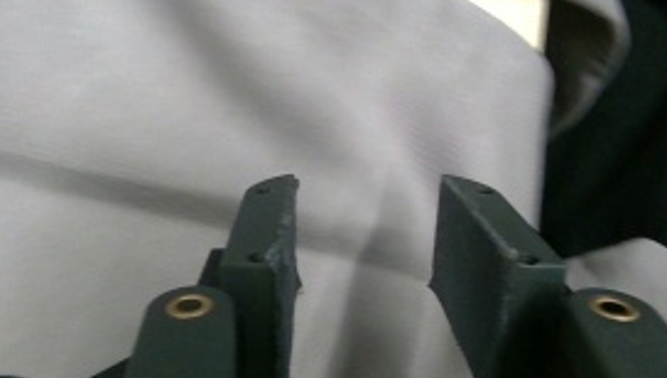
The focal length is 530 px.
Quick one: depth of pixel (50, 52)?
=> 0.146 m
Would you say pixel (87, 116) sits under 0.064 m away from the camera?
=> nope
